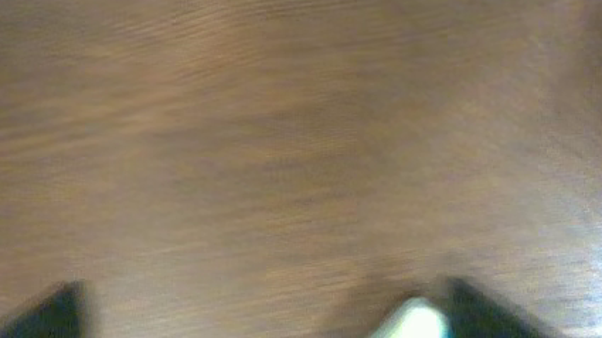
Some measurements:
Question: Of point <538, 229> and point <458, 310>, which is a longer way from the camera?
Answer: point <538, 229>

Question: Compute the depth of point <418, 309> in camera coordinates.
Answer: 8.2 inches

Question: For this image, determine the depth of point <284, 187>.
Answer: 9.2 inches

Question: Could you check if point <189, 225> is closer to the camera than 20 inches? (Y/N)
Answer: Y

